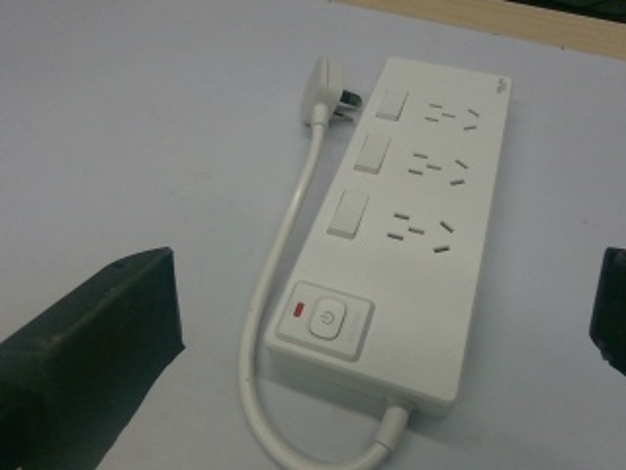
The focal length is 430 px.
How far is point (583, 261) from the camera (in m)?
0.23
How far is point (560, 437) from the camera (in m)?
0.18
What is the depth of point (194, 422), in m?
0.19
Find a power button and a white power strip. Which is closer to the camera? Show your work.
Power button: pixel (323, 322), depth ≈ 18.7 cm
White power strip: pixel (409, 226), depth ≈ 21.6 cm
Depths: 18.7 < 21.6
Closer: power button
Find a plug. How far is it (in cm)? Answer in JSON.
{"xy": [333, 89], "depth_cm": 26.5}
